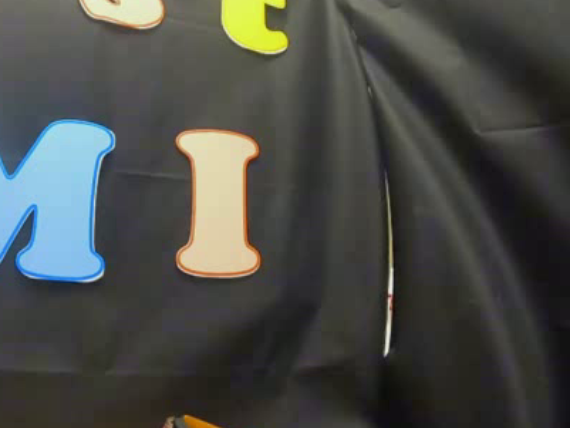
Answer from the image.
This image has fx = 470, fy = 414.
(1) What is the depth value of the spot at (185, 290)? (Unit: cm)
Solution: About 72.9 centimetres
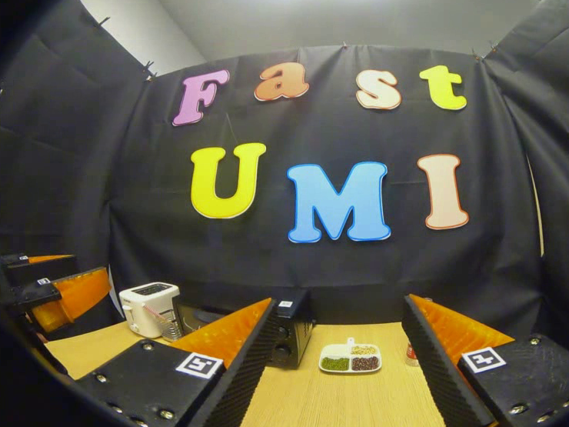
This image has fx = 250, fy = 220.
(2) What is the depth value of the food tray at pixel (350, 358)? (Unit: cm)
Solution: About 51.5 centimetres
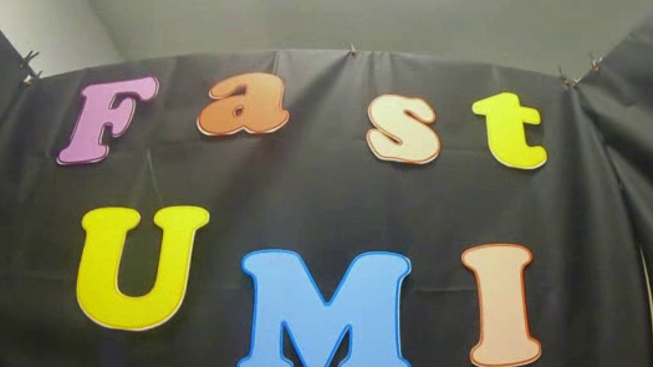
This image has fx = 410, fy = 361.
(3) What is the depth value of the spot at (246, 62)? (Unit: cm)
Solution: About 111.0 centimetres
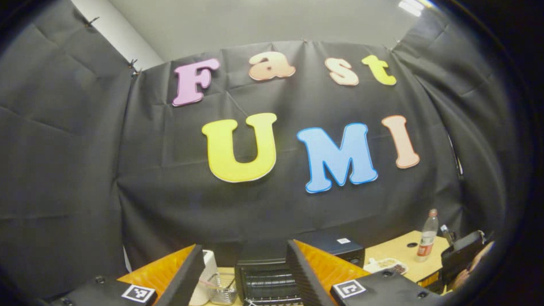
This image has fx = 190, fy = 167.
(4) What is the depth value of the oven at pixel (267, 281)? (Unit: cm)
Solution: About 47.6 centimetres
